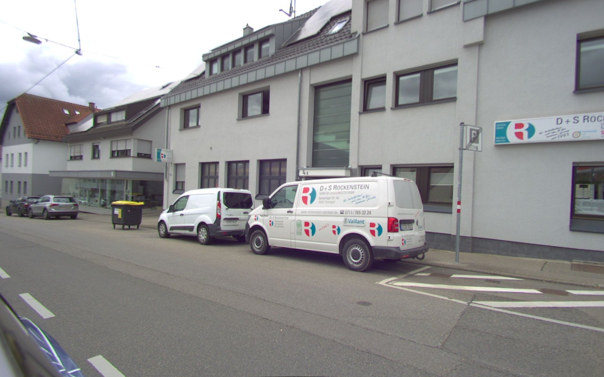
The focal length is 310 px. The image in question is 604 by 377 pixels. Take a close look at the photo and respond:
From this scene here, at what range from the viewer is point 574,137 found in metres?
7.35

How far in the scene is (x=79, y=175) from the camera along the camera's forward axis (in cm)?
2633

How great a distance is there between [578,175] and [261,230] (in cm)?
806

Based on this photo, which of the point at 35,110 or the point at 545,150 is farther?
the point at 35,110

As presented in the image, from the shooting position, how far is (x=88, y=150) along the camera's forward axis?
2850 centimetres

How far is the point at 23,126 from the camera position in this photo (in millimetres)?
34387

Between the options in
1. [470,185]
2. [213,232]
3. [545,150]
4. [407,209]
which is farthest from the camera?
[213,232]

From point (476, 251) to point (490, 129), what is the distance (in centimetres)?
325

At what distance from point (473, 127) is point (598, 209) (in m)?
3.37

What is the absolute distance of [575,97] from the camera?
24.4ft

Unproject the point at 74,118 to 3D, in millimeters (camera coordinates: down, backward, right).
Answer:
(-8668, -40454, -28683)

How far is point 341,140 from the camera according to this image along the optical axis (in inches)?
476

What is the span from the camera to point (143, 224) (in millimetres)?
18734

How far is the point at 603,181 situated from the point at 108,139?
3072 cm

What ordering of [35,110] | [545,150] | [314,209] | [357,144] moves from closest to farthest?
[314,209]
[545,150]
[357,144]
[35,110]

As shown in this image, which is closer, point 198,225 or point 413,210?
point 413,210

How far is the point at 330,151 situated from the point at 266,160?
3261 mm

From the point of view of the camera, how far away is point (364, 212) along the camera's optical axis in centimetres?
633

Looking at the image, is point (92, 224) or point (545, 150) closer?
point (545, 150)

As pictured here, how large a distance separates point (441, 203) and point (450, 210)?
402mm

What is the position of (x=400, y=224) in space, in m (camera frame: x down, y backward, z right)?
(0.70, -6.08, 2.00)

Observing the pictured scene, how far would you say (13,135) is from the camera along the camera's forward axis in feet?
124

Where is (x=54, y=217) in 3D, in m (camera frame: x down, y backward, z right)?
(1.94, -20.85, -16.12)
